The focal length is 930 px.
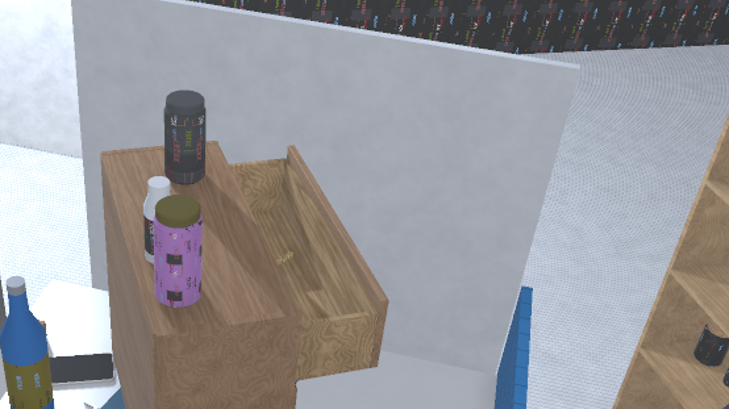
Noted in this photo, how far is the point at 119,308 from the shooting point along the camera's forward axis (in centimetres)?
153.8

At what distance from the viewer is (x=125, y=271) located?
1.378 m

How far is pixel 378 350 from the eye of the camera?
136.1cm

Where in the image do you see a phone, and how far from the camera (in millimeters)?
[82, 370], 1701 millimeters

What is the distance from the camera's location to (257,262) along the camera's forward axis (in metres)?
1.324

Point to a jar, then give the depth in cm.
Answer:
[184,137], 141.6 cm

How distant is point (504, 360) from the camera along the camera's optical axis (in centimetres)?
176.0

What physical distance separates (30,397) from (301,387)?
499 millimetres

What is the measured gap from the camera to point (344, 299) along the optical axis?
56.14 inches

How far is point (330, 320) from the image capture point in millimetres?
1296

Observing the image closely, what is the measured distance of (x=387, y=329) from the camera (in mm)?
2104

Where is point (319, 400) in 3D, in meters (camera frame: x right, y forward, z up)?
(-0.085, 1.726, -0.369)

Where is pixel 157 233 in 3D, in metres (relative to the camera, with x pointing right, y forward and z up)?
(-0.262, 1.158, -0.037)
